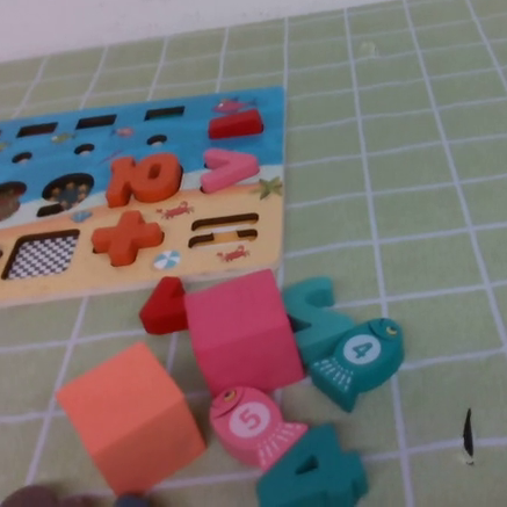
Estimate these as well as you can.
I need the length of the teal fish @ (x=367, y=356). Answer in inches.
1.3
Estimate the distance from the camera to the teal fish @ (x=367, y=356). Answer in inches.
8.8
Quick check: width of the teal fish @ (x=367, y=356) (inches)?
0.8
